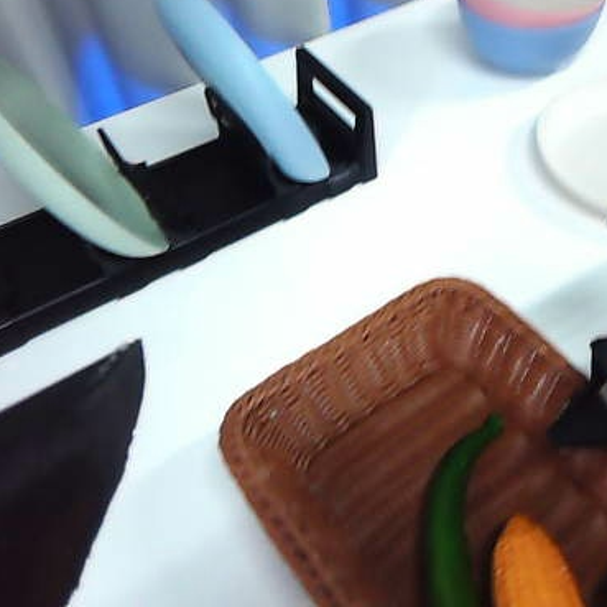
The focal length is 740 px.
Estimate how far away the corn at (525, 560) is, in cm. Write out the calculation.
True size ~ 3.9 cm
Edges: (492, 560), (566, 560)
Size in pixels = 566 - 492 = 74 px
Depth = focal length * true size / size in pixels = 740 * 3.9 / 74 = 39.0 cm
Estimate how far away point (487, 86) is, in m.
0.777
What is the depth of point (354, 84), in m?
0.783
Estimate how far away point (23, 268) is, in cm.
57.9
